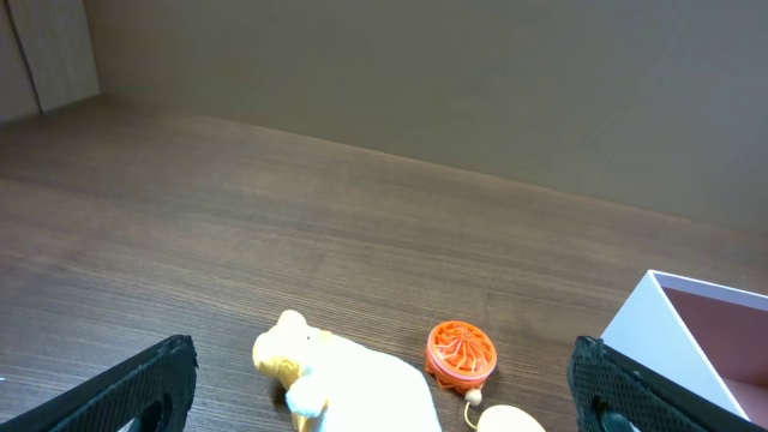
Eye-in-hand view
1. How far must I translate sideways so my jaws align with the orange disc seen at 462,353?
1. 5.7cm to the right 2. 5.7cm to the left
1
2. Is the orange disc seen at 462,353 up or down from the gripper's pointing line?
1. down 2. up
1
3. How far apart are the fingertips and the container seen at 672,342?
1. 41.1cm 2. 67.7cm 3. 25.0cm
3
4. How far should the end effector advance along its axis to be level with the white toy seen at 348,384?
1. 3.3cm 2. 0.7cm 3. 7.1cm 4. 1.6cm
3
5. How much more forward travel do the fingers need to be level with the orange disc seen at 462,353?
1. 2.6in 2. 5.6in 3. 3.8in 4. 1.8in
2
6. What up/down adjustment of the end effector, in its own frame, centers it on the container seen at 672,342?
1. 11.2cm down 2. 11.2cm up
1
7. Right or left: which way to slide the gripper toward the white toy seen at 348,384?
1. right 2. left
2
